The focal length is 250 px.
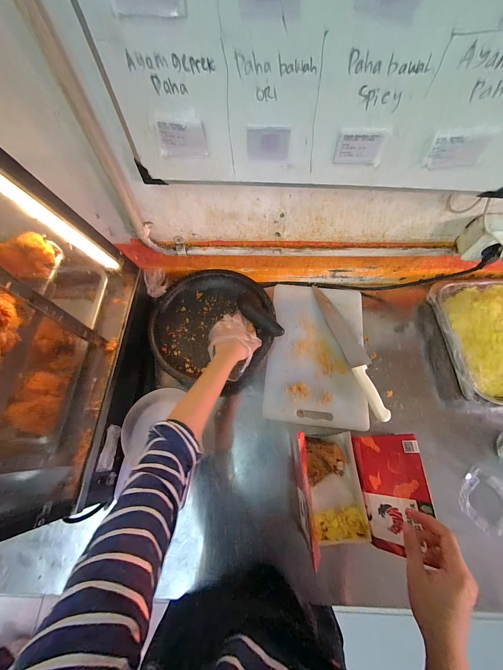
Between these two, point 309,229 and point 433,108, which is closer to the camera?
point 433,108

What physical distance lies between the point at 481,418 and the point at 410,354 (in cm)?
18.6

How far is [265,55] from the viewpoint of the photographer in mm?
285

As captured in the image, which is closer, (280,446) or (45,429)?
(45,429)

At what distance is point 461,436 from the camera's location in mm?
543

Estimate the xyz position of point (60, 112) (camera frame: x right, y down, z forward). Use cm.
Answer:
(-26.8, -31.1, 35.5)

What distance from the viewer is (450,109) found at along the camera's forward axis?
1.045 feet

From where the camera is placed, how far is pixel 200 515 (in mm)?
503

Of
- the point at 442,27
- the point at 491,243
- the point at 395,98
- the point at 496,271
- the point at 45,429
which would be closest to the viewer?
the point at 442,27

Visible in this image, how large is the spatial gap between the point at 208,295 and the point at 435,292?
0.57 m

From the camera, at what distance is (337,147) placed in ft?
1.20

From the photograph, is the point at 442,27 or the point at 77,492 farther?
the point at 77,492

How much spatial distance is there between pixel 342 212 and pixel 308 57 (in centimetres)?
24.5

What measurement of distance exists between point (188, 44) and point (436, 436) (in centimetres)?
75.9

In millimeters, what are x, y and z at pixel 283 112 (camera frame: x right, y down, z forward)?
(43, -293, 333)

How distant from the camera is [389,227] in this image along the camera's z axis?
0.52 metres

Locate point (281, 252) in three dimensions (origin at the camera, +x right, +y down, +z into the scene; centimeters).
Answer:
(6.8, -18.6, 57.0)

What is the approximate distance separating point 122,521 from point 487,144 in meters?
0.65

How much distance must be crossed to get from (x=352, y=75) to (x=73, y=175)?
0.45m

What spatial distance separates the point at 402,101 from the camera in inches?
12.43

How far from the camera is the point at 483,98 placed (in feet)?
1.01

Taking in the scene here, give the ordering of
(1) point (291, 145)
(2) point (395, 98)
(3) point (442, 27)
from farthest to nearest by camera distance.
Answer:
1. (1) point (291, 145)
2. (2) point (395, 98)
3. (3) point (442, 27)

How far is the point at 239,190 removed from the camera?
0.45m
